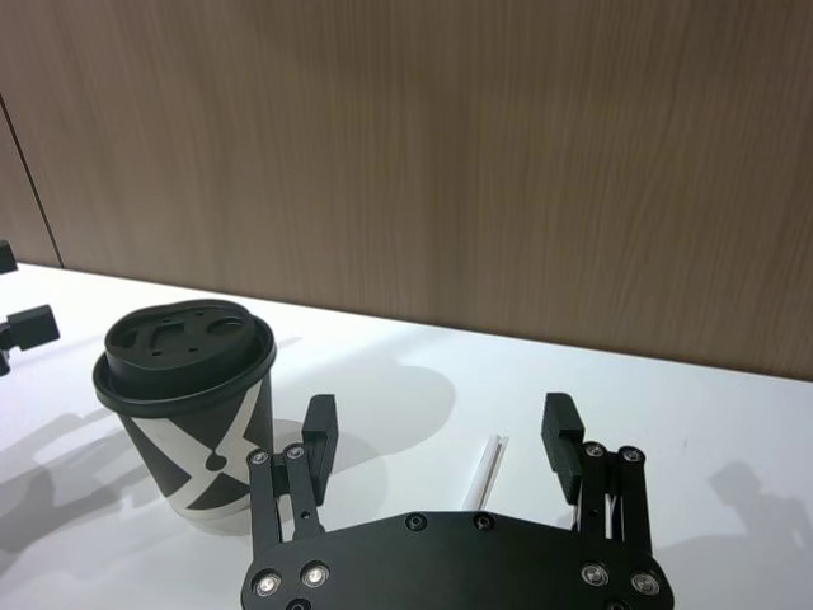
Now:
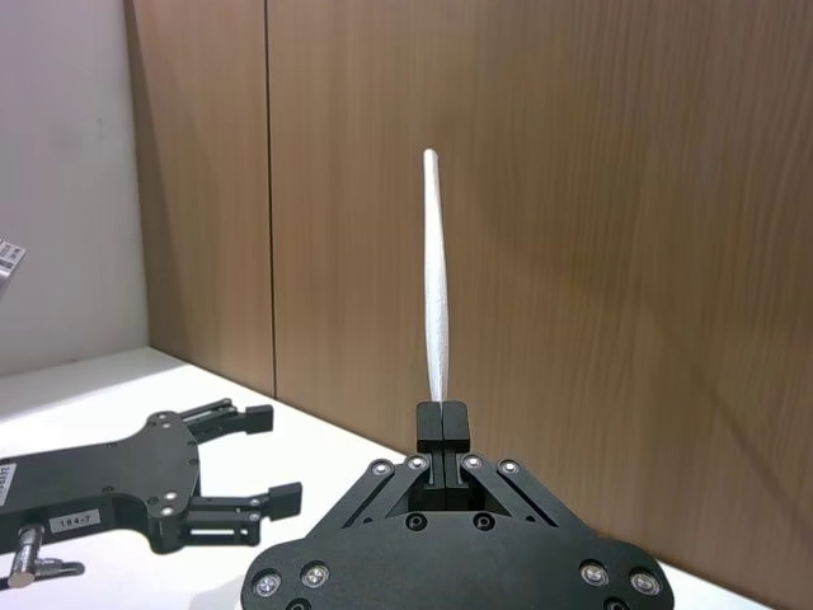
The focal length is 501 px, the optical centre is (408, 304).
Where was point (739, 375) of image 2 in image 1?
[496, 143]
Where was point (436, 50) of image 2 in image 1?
out of view
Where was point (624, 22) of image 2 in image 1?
out of view
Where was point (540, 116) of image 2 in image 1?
out of view
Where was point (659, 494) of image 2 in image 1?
[448, 272]
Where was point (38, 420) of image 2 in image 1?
out of view
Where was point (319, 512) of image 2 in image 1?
hidden
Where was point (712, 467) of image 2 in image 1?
[484, 235]
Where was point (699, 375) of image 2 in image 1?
[464, 151]
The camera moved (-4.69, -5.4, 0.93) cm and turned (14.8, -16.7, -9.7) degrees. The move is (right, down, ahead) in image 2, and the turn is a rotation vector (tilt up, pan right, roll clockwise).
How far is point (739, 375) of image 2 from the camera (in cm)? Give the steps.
Match in image 1: (496, 143)
Lens distortion: small
With the camera's turn undone = (496, 143) rotated by (-14.8, 16.7, 9.7) degrees = (669, 299)
Disparity in y = 299 - 375 = -76 px
Pixels from centre = 299 - 304 = -5 px
Depth = (focal length × move down - pixels from centre × move ahead) / disparity = (501 × (-5.4) - (-5) × 0.93) / (-76) = (-2705.4 - (-4.65)) / (-76) = -2700.75 / (-76) = 35.5 cm
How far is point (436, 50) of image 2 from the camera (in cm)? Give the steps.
Match in image 1: out of view, so can't triangulate
Depth ≈ 44.0 cm
